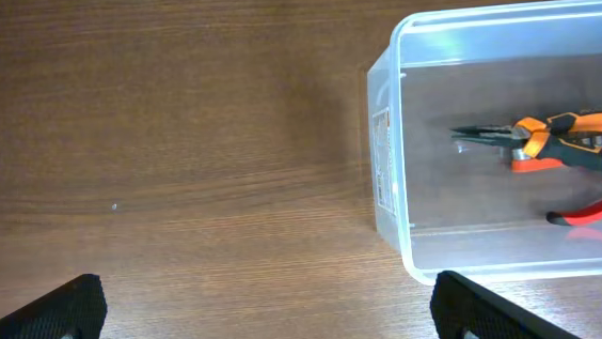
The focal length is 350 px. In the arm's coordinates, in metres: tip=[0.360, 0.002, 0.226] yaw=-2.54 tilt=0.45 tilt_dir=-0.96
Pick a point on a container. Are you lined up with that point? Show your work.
Container: at (494, 65)
Where the gripper would land: (270, 203)
Error right in the picture ≈ 0.213 m
Error up in the picture ≈ 0.133 m
Picture right, in the arm's axes = (cos(yaw), sin(yaw)) = (cos(-2.54), sin(-2.54)) = (-0.824, -0.566)
Picture up, in the arm's axes = (-sin(yaw), cos(yaw)) = (0.566, -0.824)
Move = error right · picture right + error up · picture up = 0.213 · (-0.824, -0.566) + 0.133 · (0.566, -0.824) = (-0.100, -0.230) m
Goal = tip + move = (0.360, 0.002) + (-0.100, -0.230) = (0.260, -0.228) m
Distance to move = √((-0.100)² + (-0.230)²) = 0.251 m
Lined up (within 0.02 m)? 0.251 ≥ 0.02, so no
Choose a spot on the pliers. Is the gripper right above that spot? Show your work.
Pliers: at (565, 140)
Where the gripper would land: (270, 203)
Error right in the picture ≈ 0.261 m
Error up in the picture ≈ 0.061 m
Picture right, in the arm's axes = (cos(yaw), sin(yaw)) = (cos(-2.54), sin(-2.54)) = (-0.824, -0.566)
Picture up, in the arm's axes = (-sin(yaw), cos(yaw)) = (0.566, -0.824)
Move = error right · picture right + error up · picture up = 0.261 · (-0.824, -0.566) + 0.061 · (0.566, -0.824) = (-0.181, -0.198) m
Goal = tip + move = (0.360, 0.002) + (-0.181, -0.198) = (0.179, -0.196) m
Distance to move = √((-0.181)² + (-0.198)²) = 0.268 m
Lined up (within 0.02 m)? 0.268 ≥ 0.02, so no
